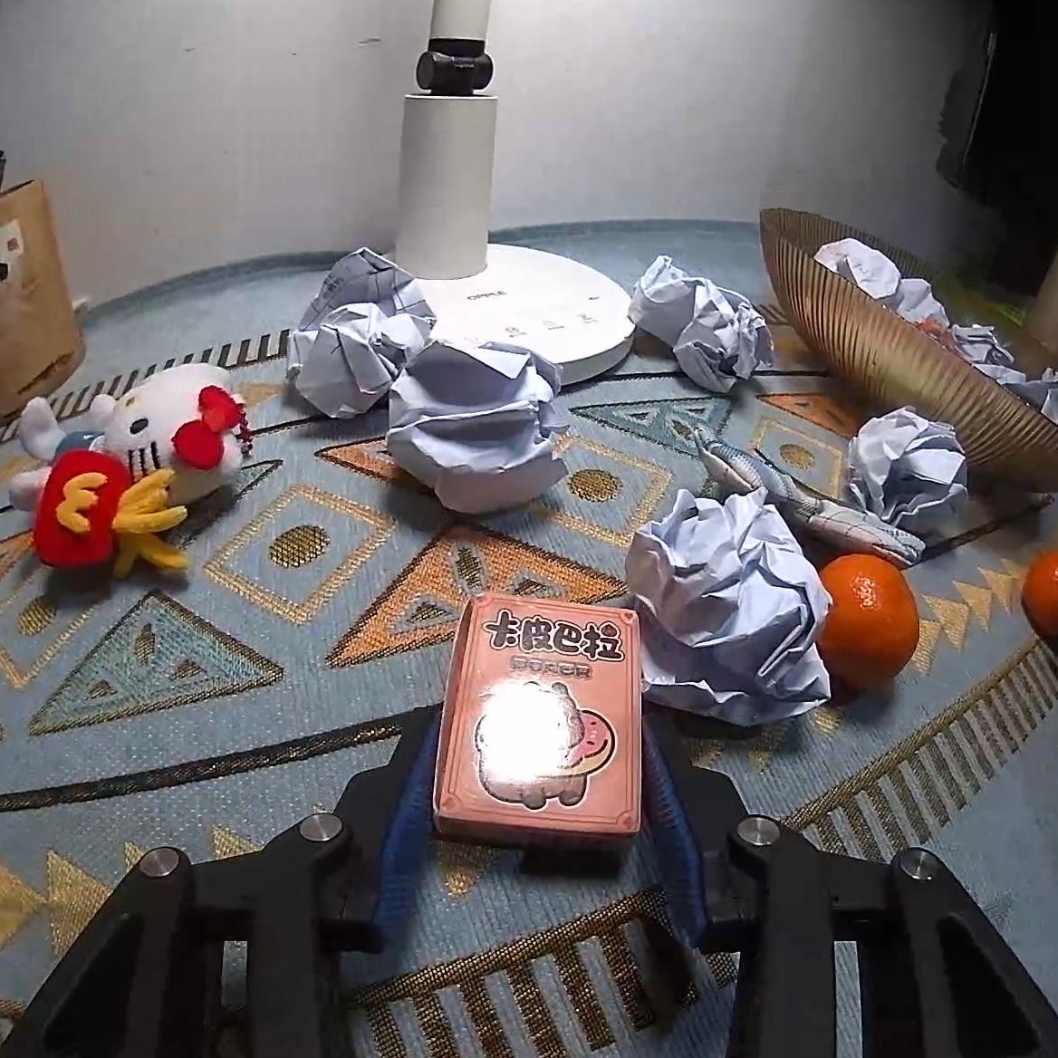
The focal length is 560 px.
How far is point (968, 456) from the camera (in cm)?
19.5
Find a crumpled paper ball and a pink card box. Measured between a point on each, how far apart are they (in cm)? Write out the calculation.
Crumpled paper ball: at (729, 610), depth ≈ 11.3 cm
Pink card box: at (543, 710), depth ≈ 11.3 cm
Offset across the image ≈ 4.4 cm
Depth offset = 11.3 - 11.3 = 0.0 cm
Distance = √(offset across the image² + depth offset²) = √(4.4² + 0.0²) = 4.4 cm
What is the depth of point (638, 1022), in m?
0.089
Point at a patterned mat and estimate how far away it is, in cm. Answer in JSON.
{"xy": [91, 792], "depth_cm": 10.2}
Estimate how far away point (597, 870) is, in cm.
11.2
